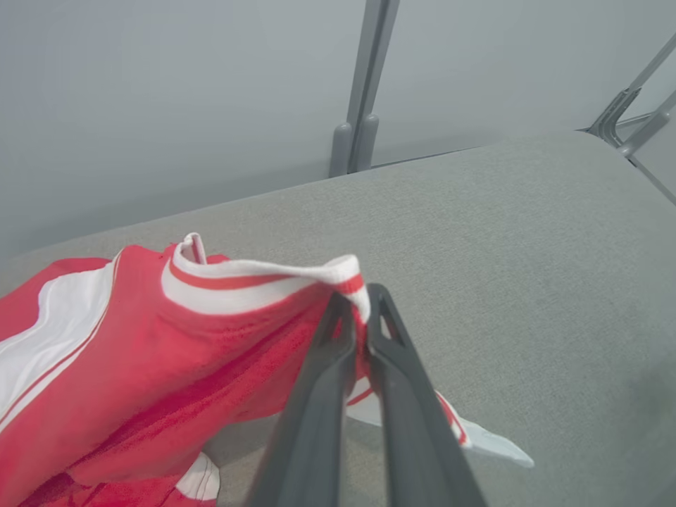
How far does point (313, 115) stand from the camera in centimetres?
66.2

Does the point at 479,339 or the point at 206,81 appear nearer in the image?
the point at 479,339

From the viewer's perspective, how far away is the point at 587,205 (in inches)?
19.79

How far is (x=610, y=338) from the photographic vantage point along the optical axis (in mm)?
383

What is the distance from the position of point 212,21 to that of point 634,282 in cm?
66.1

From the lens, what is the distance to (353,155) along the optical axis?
32.20 inches

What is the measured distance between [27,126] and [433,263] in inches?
22.06

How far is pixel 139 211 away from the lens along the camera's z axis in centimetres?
68.3

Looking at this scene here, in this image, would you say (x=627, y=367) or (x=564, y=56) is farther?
(x=564, y=56)

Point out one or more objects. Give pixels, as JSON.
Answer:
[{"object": "striped hem", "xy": [255, 270]}]

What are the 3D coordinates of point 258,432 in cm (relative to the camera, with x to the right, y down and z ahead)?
(-6.6, 14.8, 29.7)

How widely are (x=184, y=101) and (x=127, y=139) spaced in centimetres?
10.9

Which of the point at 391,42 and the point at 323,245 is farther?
the point at 391,42

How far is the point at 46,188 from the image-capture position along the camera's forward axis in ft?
1.849

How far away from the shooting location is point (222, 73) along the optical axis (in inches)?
20.64

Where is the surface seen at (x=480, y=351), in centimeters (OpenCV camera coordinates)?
(14.7, 10.1, 35.3)

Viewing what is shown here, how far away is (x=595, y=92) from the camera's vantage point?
0.980m

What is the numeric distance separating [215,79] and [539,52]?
2.359 ft
